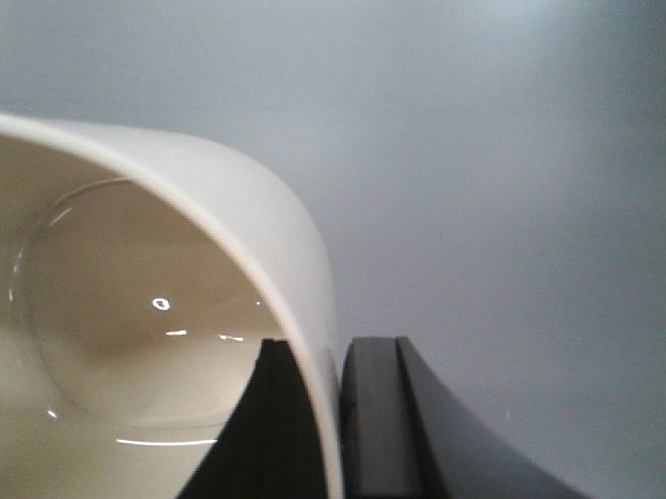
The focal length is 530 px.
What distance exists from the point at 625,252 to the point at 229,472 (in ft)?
3.970

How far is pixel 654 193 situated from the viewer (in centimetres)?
115.0

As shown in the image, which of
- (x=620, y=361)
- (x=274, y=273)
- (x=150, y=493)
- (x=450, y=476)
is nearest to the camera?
(x=450, y=476)

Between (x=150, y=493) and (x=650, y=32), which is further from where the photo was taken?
(x=650, y=32)

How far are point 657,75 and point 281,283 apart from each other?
1476mm

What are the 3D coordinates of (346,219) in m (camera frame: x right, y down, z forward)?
(0.024, -0.051, 0.914)

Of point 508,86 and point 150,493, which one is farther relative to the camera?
point 508,86

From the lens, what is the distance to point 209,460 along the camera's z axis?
7.6 cm

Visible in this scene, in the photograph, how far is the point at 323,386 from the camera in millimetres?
86

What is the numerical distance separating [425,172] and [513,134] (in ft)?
0.755

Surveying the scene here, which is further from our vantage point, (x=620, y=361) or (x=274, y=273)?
(x=620, y=361)

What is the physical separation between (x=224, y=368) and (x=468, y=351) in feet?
3.235

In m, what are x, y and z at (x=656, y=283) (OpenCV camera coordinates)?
(0.648, 0.067, 1.076)

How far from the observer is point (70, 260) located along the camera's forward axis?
0.534ft

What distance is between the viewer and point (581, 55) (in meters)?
1.319

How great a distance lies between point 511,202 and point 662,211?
302 mm

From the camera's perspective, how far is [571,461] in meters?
0.989

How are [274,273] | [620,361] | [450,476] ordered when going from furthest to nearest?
[620,361] → [274,273] → [450,476]

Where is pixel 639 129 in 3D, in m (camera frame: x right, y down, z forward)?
(0.700, -0.275, 1.217)

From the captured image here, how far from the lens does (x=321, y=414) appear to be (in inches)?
3.36

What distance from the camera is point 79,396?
0.170 meters

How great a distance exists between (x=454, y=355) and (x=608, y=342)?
0.294 metres

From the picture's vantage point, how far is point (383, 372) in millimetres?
99
